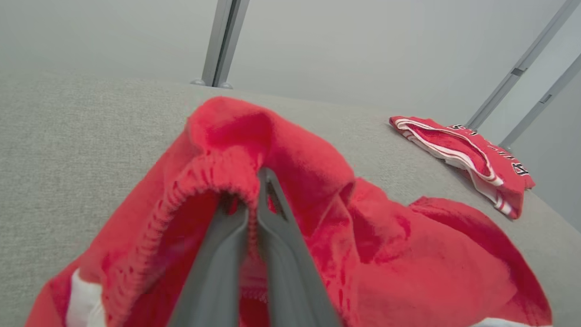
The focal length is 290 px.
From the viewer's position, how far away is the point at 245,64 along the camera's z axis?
0.690 meters

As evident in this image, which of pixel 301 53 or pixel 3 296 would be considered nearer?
pixel 3 296

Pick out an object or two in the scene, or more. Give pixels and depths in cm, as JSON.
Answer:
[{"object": "garment", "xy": [413, 261], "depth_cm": 21.7}, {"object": "jersey", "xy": [463, 151], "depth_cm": 44.2}]

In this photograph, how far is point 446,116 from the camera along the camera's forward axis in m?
1.140

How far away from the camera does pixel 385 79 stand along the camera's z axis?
0.897 m

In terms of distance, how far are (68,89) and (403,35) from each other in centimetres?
80.7

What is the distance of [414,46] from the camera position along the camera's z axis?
850 millimetres

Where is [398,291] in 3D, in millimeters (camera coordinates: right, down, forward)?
(69, 82, 194)

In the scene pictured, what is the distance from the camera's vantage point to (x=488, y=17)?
2.880ft

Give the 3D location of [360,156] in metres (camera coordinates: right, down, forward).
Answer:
(0.084, -0.009, 0.358)

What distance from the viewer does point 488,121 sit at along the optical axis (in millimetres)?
1154

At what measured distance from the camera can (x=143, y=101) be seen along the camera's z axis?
0.295 metres

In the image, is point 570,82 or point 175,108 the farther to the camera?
point 570,82

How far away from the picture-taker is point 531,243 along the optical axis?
1.182 feet

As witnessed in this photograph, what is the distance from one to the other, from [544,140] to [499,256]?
3.342 feet

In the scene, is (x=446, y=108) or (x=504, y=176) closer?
(x=504, y=176)

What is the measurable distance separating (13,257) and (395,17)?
2.831 ft

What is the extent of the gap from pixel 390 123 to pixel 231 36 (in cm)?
39.3
